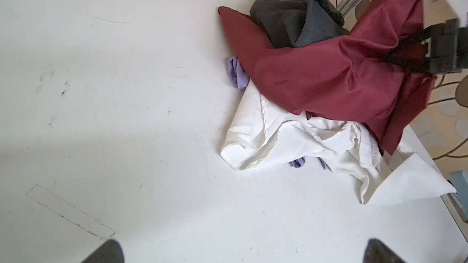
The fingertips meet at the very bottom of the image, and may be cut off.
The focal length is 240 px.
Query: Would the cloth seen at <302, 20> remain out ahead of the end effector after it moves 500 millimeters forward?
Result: No
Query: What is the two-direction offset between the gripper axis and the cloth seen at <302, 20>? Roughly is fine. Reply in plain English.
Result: About 109 millimeters to the right and 33 millimeters up.
